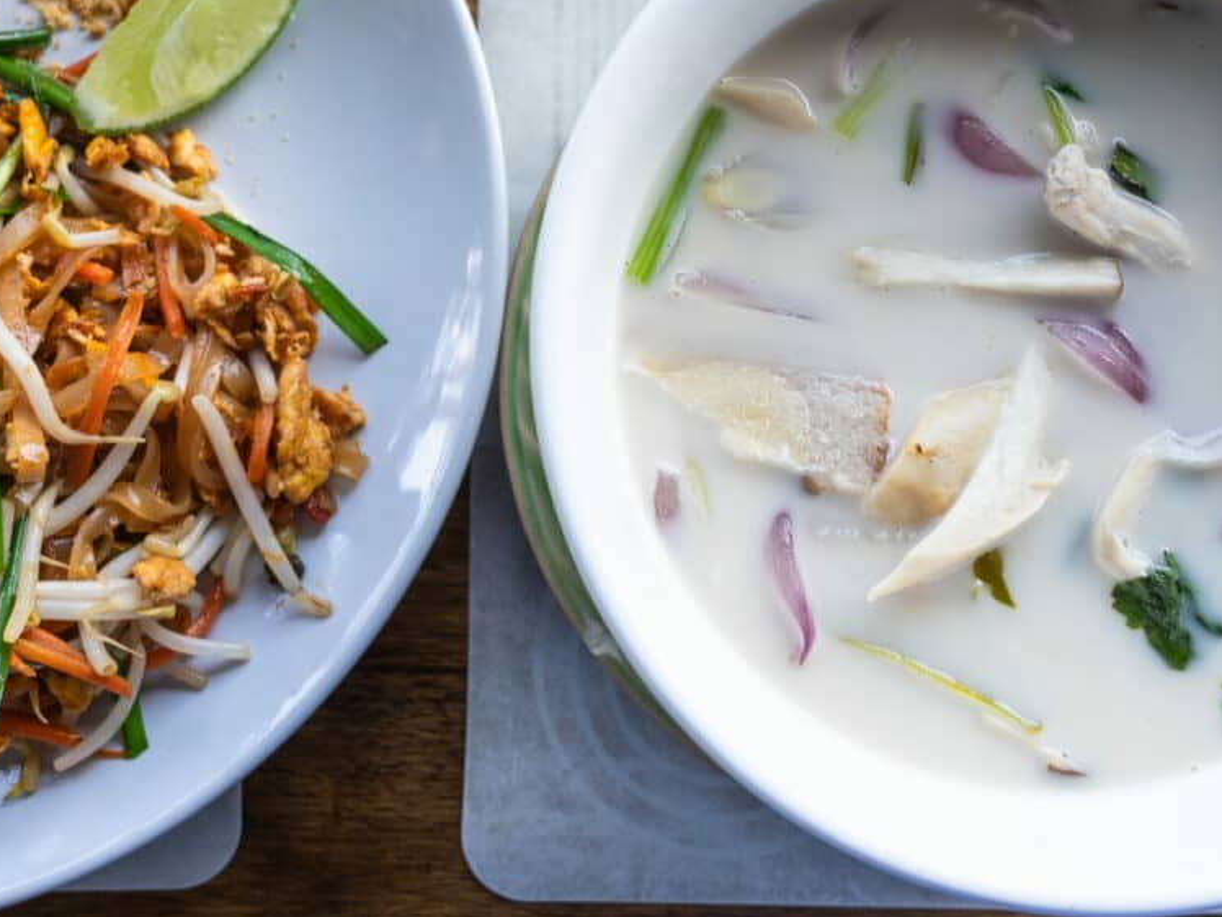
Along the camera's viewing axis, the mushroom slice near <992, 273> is 39 cm out.
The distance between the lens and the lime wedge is 47 cm.
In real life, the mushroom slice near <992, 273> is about 4 cm long.
